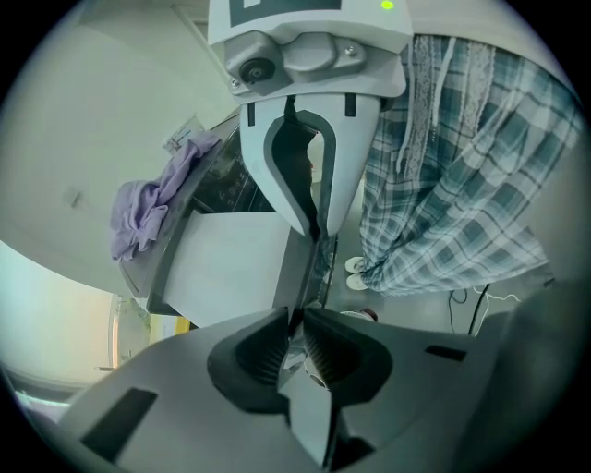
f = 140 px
Looking at the surface at [247, 205] and the surface at [216, 177], what sits nearer the lens is the surface at [216, 177].
The surface at [193, 271] lies at roughly 18.2cm from the camera.
Checking the surface at [266, 165] against the surface at [341, 297], the one with less depth is the surface at [266, 165].
